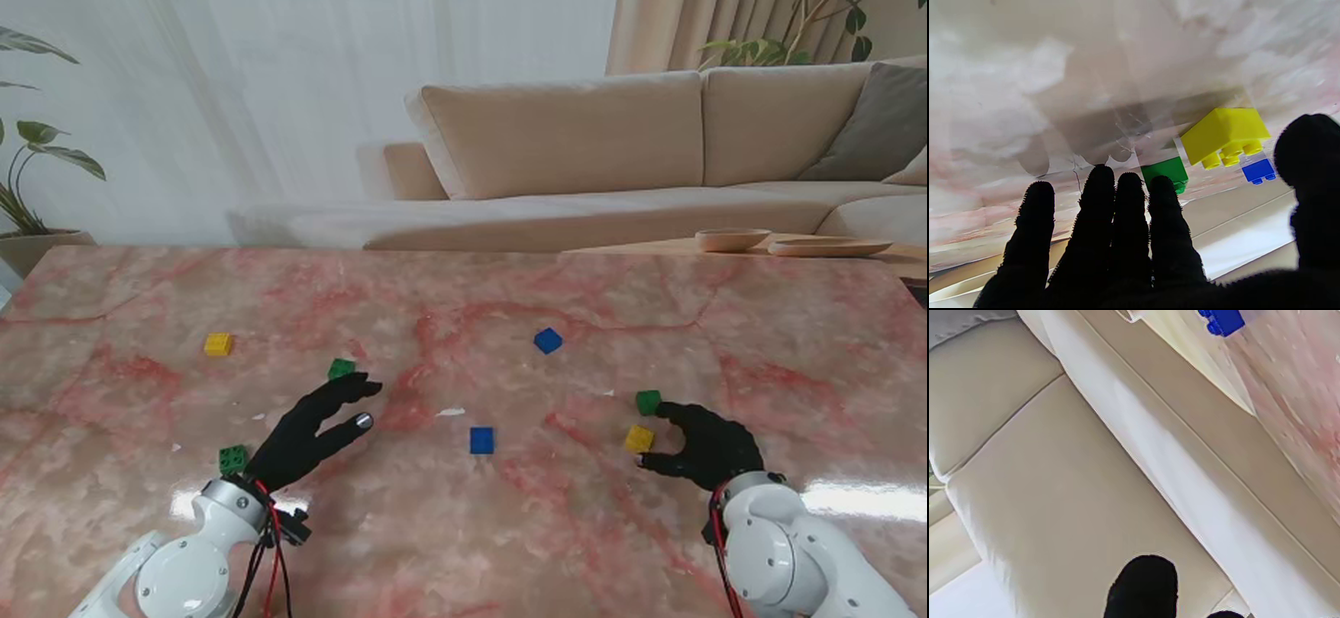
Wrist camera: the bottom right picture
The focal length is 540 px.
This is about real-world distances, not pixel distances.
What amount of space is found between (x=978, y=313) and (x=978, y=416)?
175mm

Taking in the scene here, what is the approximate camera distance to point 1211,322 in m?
0.427

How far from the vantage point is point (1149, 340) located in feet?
2.340

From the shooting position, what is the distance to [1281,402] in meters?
0.442

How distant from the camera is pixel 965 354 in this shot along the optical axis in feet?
2.543

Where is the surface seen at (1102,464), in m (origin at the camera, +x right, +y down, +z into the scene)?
(-0.036, 0.002, 0.645)

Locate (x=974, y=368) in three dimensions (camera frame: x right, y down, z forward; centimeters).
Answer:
(-21.3, -12.6, 75.9)

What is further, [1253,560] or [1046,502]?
[1046,502]

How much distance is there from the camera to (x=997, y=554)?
618 millimetres

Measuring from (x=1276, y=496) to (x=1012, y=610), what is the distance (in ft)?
1.032

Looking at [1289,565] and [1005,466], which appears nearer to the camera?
[1289,565]

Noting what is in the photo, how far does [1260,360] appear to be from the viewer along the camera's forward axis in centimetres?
42.3

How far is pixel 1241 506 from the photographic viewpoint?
1.845 feet

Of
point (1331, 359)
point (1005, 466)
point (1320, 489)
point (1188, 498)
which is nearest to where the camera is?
point (1331, 359)

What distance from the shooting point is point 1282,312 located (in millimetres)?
317

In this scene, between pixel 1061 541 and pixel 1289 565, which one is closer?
pixel 1289 565

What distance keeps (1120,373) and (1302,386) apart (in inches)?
13.33

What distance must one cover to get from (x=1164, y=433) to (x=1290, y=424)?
0.602 feet

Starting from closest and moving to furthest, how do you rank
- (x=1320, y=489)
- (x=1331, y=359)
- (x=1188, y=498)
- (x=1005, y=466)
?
(x=1331, y=359)
(x=1320, y=489)
(x=1188, y=498)
(x=1005, y=466)

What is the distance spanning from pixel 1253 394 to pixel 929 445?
1.371ft

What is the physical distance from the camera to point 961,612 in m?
0.613

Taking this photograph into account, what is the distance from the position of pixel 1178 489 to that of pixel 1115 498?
79 millimetres

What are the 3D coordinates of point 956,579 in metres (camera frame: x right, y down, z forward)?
(-0.204, 0.134, 0.624)
